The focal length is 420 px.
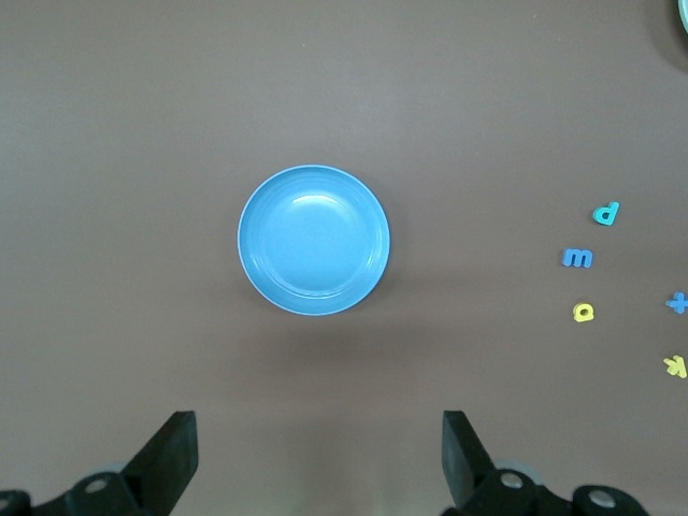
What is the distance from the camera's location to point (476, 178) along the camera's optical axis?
547 mm

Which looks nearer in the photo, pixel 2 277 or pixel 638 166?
pixel 638 166

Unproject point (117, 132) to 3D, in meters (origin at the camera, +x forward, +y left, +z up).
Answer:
(0.544, 0.302, 0.171)

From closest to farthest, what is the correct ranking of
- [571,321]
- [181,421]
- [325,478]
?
[181,421]
[571,321]
[325,478]

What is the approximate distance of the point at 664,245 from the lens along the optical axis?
1.832 feet

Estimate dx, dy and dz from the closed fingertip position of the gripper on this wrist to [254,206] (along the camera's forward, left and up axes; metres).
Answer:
(0.378, 0.111, 0.135)

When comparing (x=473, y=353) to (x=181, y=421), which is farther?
(x=473, y=353)

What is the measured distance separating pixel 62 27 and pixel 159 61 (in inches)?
4.96

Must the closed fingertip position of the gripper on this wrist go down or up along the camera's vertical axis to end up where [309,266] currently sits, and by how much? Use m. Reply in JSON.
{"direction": "up", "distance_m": 0.058}

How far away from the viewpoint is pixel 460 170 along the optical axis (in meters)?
0.55

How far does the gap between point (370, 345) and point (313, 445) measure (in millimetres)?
180

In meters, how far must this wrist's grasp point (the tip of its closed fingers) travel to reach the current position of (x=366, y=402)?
0.47

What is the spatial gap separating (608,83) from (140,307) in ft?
2.27

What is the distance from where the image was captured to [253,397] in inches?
24.01

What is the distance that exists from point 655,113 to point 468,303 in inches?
13.33

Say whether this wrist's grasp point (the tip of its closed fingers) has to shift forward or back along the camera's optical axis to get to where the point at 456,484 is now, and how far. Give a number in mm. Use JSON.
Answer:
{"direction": "back", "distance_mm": 36}

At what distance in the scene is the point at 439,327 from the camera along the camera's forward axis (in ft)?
1.92

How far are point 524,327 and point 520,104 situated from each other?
29.8cm

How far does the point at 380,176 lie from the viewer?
0.55 m

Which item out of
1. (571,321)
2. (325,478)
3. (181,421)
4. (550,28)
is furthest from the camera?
(325,478)

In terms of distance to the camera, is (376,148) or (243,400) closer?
(376,148)

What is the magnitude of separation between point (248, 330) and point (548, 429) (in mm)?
463

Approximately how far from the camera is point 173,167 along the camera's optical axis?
55.1 cm

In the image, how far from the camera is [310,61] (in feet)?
1.72

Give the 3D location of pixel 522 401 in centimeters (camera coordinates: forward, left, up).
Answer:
(60.3, -25.6, -20.2)

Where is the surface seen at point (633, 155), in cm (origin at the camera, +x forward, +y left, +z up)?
(53.7, -37.3, 14.0)

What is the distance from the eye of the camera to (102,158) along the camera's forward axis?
55.1cm
